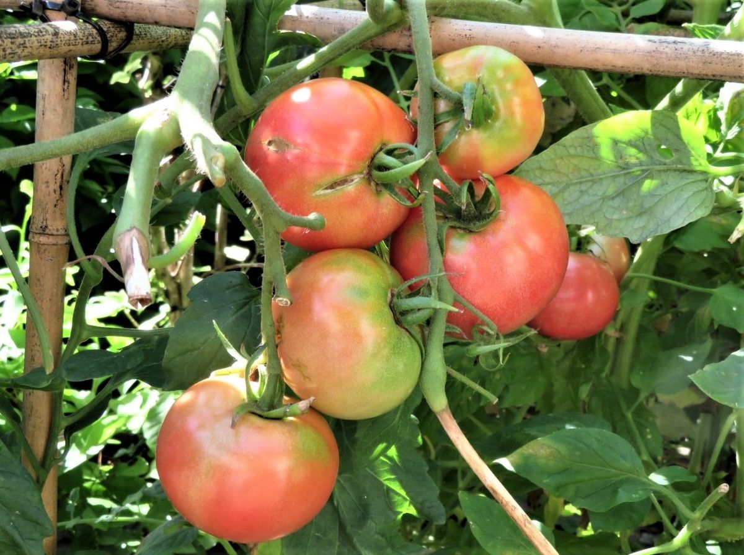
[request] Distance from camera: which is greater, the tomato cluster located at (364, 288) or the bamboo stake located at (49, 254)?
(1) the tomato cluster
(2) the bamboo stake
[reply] 2
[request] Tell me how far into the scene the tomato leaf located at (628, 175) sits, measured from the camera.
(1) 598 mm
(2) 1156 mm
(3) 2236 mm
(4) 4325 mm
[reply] 1
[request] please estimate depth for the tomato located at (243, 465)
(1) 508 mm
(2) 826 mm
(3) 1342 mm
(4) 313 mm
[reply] 1
